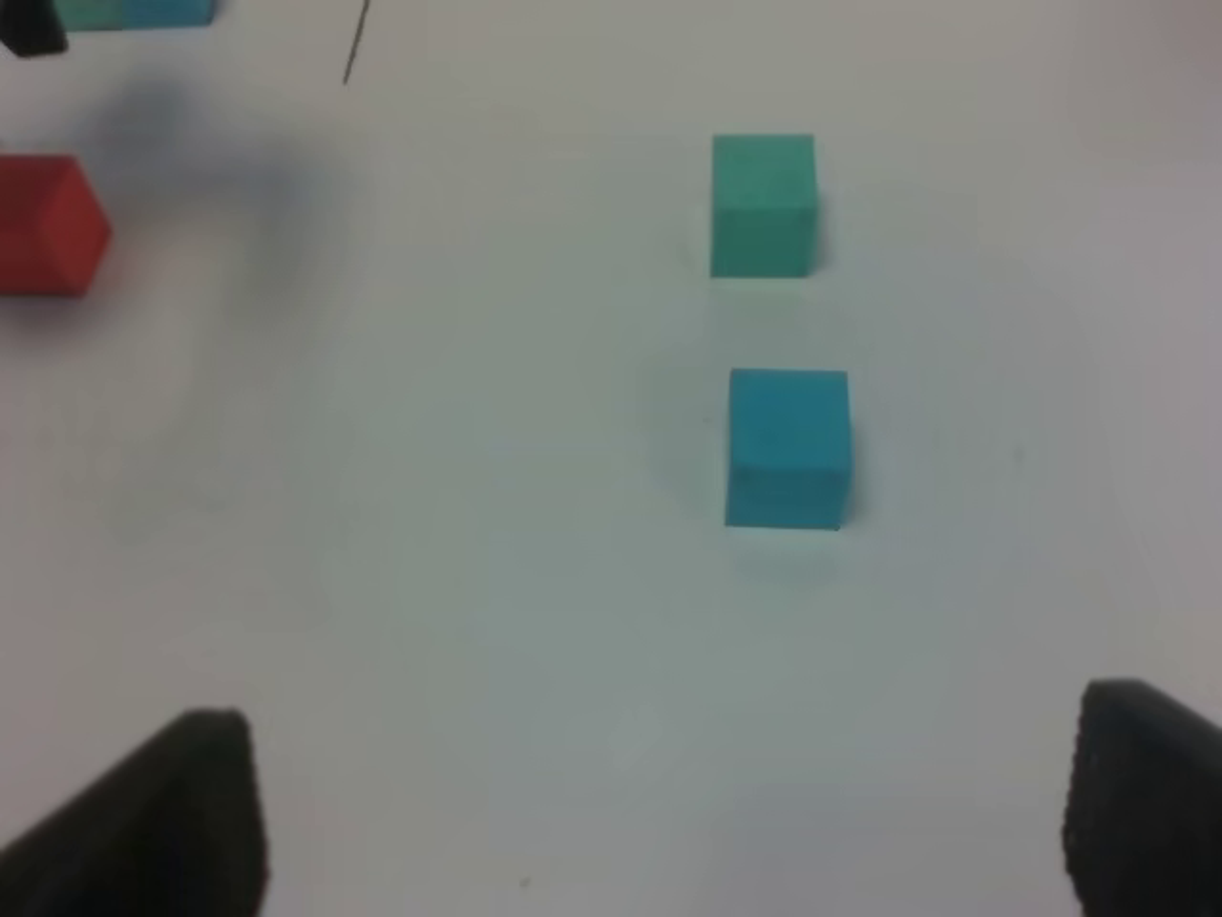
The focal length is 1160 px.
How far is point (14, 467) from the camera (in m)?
0.425
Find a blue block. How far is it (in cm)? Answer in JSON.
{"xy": [791, 434], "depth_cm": 38.1}
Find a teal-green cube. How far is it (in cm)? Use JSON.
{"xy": [766, 190], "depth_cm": 44.9}
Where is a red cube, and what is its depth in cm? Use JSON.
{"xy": [52, 220], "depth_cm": 45.9}
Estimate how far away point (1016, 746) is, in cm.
35.5
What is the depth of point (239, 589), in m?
0.393
